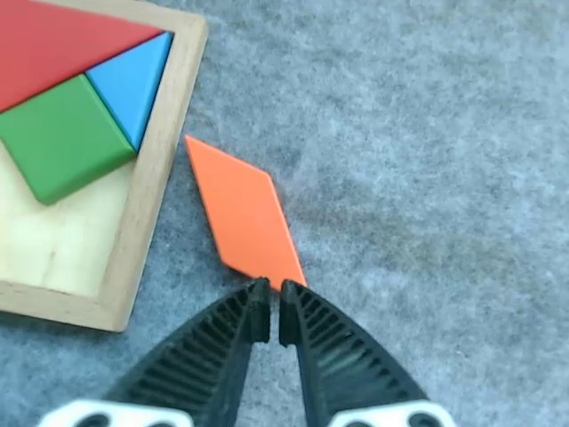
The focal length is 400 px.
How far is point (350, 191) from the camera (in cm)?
15.4
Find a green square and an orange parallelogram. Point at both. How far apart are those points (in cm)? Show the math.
Green square: at (62, 137), depth ≈ 14.0 cm
Orange parallelogram: at (247, 222), depth ≈ 13.7 cm
Gap in the image plane ≈ 7.1 cm
Depth gap = 14.0 - 13.7 = 0.3 cm
Total distance = √(gap in the image plane² + depth gap²) = √(7.1² + 0.3²) = 7.1 cm
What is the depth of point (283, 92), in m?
0.16
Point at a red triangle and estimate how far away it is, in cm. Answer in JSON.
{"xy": [50, 42], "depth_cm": 14.8}
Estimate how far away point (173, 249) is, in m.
0.14
